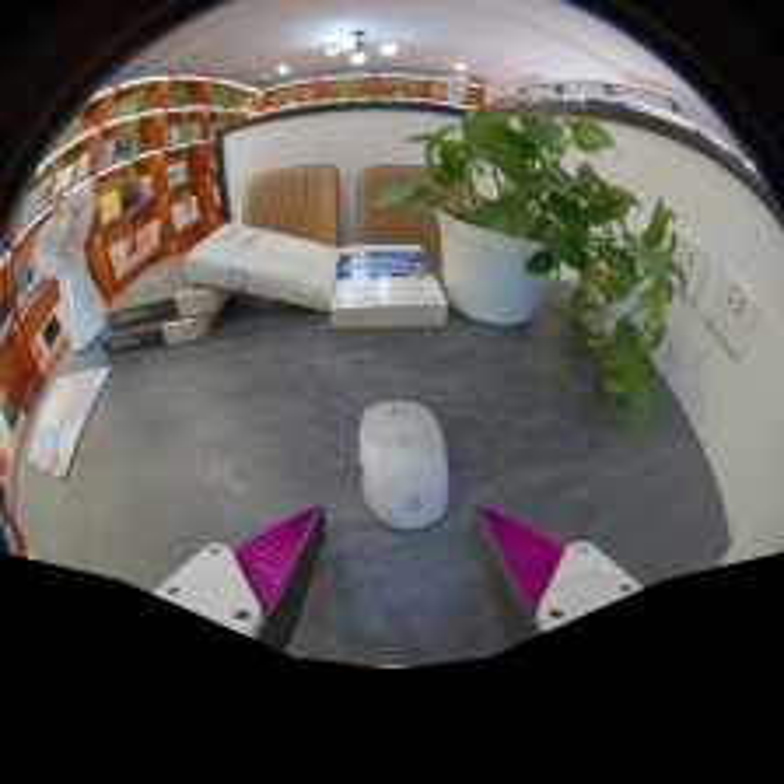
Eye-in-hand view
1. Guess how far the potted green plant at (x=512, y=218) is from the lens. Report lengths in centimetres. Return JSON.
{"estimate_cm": 21.6}
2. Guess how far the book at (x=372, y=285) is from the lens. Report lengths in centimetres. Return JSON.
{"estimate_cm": 38.1}
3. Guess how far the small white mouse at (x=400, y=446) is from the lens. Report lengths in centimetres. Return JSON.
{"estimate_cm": 20.8}
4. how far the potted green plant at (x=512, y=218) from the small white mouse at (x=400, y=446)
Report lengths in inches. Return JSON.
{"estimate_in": 8.2}
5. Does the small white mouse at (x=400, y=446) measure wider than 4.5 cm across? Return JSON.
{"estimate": true}
